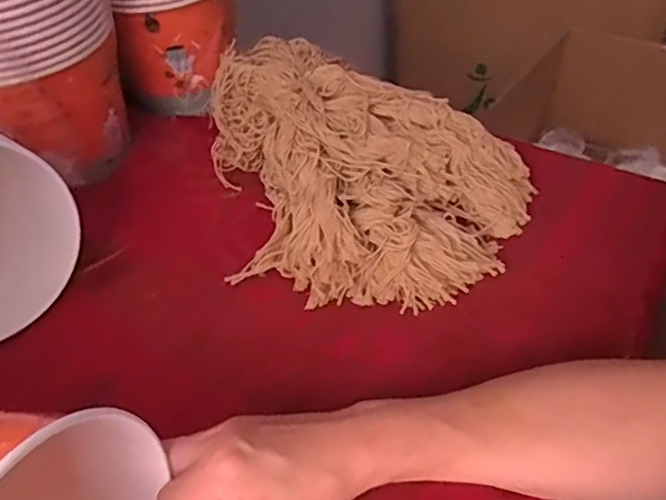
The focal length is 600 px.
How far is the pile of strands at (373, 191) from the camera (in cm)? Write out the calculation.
Edge pixels: (214, 170), (529, 170)
True size ≈ 28.9 cm
Apparent size = 529 - 214 = 315 px
Depth = focal length * true size / apparent size = 600 * 28.9 / 315 = 55.0 cm
